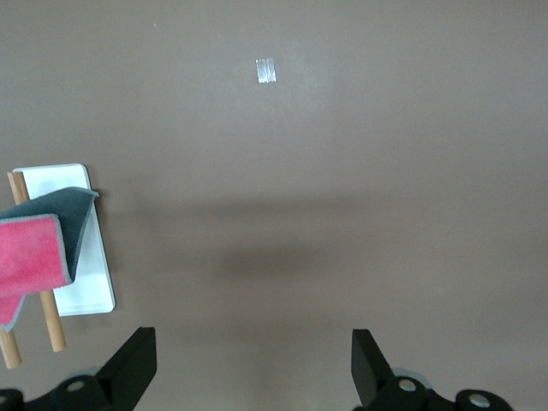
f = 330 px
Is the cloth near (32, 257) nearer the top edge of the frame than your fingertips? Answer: yes
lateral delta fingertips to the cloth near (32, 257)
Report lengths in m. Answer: left 0.283 meters
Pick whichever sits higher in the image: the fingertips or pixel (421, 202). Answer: pixel (421, 202)
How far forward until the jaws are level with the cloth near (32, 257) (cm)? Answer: approx. 23.0 centimeters
